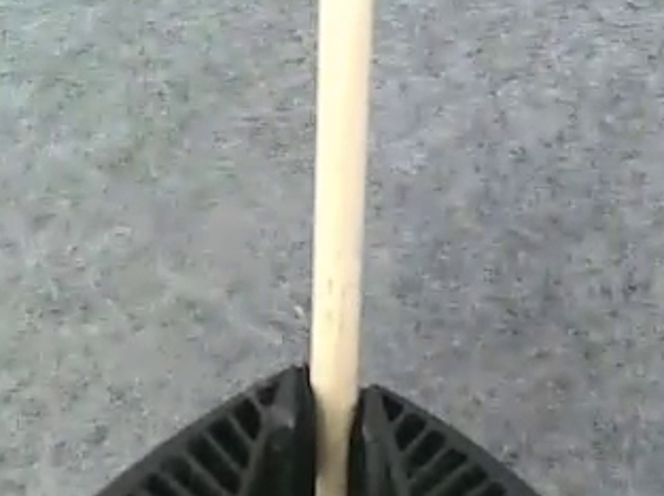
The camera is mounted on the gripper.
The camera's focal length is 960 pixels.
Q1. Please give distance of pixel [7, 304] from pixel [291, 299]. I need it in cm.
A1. I get 8.5 cm.

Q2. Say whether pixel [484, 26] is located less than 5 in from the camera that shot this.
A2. no

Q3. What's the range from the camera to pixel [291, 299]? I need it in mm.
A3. 269 mm, roughly.

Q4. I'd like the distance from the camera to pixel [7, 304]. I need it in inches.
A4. 11.3 in.

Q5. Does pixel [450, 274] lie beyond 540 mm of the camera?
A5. no

